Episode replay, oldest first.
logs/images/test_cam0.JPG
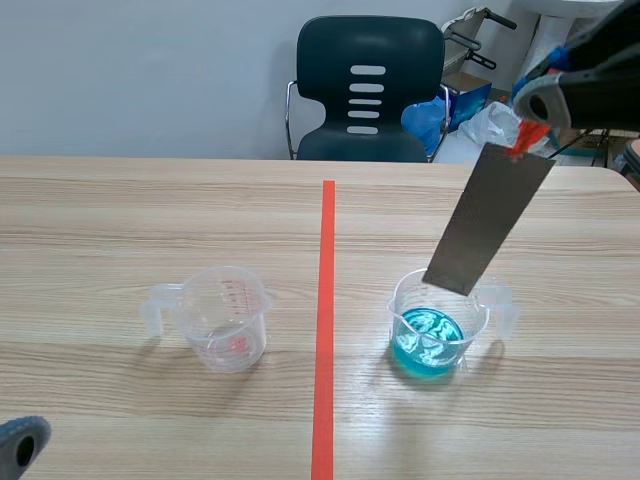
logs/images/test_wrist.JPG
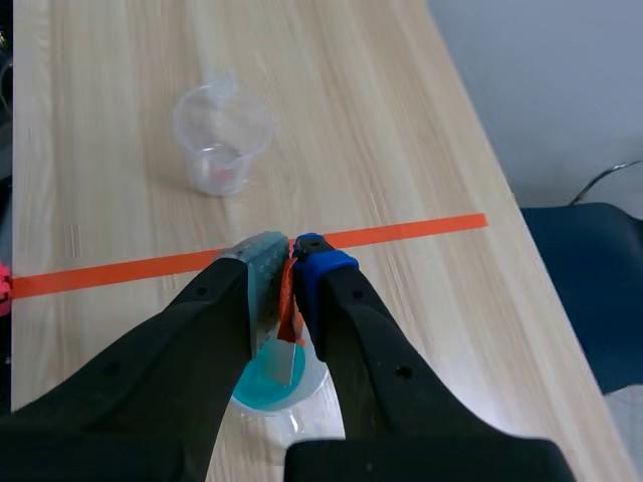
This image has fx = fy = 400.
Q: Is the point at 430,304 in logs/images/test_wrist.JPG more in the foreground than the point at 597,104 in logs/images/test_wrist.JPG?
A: yes
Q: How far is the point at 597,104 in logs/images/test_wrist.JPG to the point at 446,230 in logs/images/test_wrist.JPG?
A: roughly 72.7 cm
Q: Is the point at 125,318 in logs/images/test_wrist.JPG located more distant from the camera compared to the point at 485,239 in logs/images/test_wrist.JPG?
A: no
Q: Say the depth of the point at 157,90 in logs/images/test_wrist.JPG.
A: Somewhere near 47.2 cm.
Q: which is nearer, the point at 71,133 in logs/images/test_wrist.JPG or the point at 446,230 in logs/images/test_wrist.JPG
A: It looks like the point at 71,133 in logs/images/test_wrist.JPG is nearer.
